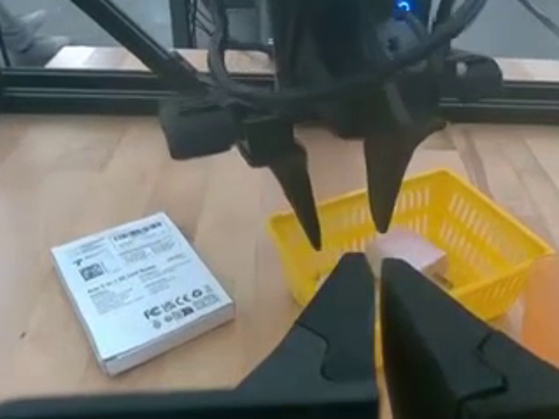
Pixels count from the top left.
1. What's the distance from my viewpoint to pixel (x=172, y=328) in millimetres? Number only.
352
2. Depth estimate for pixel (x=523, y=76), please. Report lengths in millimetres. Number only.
683
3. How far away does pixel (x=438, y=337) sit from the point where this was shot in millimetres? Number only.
73
